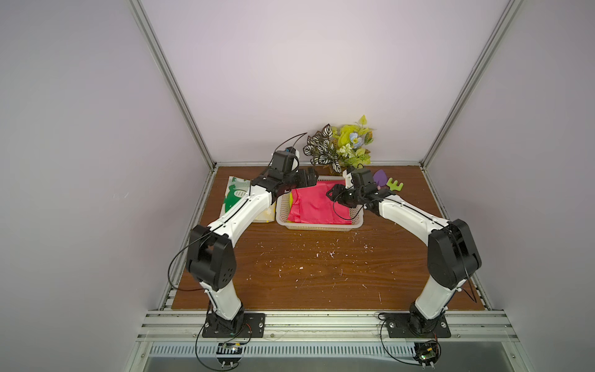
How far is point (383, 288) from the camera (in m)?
0.827
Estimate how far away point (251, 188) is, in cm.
60.3
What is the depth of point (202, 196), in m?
1.170
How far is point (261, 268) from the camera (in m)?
0.877
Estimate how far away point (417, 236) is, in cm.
54.9
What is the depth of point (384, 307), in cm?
78.7
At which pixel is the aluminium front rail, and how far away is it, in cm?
(367, 325), 76.0 cm
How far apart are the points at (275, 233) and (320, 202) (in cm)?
23.6
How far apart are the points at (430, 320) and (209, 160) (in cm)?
117.6
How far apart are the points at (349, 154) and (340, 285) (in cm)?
51.5
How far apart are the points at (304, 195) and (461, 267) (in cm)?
62.1
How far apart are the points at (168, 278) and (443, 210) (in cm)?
115.3
